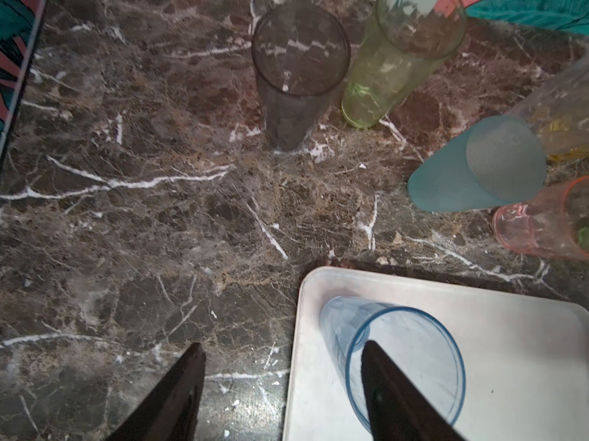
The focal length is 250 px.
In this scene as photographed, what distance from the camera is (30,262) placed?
11.07 inches

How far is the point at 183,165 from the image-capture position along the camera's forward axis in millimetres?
317

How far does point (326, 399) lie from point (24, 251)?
1.305 feet

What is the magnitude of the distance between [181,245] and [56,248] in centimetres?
14.9

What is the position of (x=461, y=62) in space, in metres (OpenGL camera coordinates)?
(0.253, 0.226, -0.387)

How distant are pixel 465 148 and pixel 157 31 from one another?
16.29 inches

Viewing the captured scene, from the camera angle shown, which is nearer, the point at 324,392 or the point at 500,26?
the point at 324,392

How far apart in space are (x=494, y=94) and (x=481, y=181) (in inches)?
9.75

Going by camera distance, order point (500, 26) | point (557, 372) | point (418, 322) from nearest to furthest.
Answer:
point (418, 322) < point (557, 372) < point (500, 26)

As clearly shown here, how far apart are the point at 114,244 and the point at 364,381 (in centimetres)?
32.0

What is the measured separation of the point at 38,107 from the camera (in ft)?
0.998

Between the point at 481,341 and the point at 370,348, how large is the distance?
33.3 cm

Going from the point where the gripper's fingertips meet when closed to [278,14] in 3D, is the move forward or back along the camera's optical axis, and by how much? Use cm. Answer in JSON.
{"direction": "forward", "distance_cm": 11.1}

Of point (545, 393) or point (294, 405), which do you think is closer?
point (294, 405)

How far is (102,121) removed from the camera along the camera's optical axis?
0.312 m

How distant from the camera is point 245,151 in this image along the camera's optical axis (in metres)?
0.330

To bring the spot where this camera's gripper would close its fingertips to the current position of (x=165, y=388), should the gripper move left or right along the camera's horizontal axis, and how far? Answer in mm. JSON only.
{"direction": "left", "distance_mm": 30}

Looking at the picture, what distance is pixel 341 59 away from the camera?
211mm

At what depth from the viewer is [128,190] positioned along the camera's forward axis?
30.5cm

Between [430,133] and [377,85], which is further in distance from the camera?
[430,133]

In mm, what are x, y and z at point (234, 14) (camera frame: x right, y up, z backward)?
(-89, 285, -354)

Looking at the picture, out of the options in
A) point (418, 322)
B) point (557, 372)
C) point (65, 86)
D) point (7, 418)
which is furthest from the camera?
point (557, 372)

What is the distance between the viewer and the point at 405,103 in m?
0.367

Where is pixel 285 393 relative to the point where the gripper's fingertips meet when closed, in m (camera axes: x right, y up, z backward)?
(-0.006, -0.142, -0.202)

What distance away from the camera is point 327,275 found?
0.316 meters

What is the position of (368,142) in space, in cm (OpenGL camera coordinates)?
(10.2, 10.4, -35.2)

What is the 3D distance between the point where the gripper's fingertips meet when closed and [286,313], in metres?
0.222
